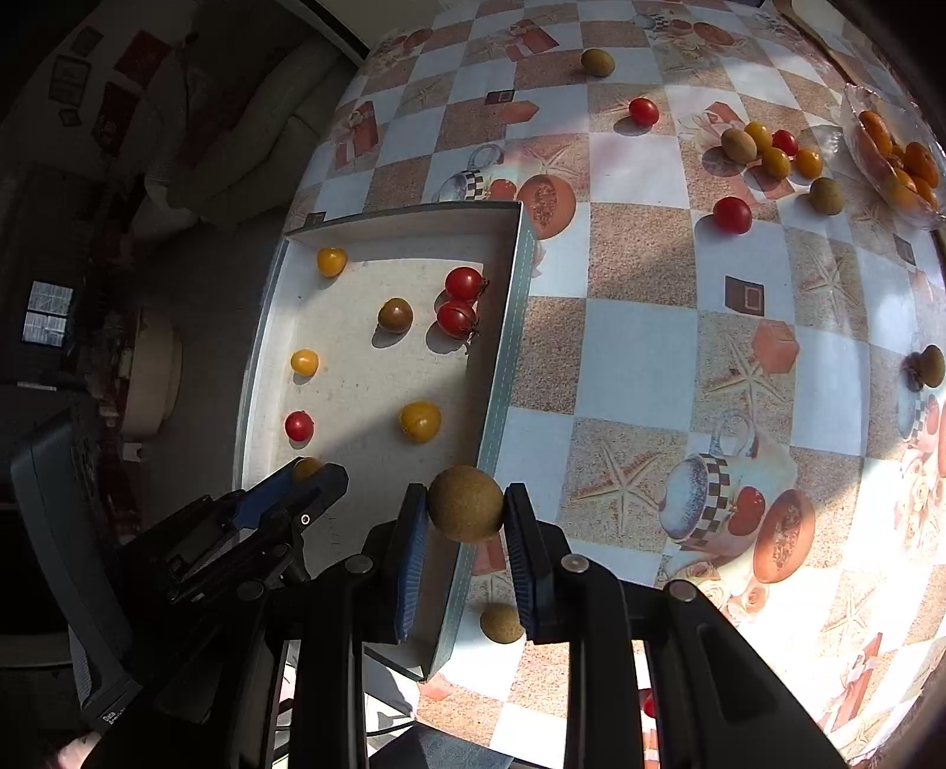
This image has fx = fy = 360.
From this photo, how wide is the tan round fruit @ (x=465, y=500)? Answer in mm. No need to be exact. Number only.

23

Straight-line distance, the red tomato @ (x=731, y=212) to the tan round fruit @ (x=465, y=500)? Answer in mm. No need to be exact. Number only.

201

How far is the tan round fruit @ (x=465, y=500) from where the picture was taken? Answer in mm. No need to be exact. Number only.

106

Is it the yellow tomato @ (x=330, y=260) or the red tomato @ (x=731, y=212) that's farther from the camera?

yellow tomato

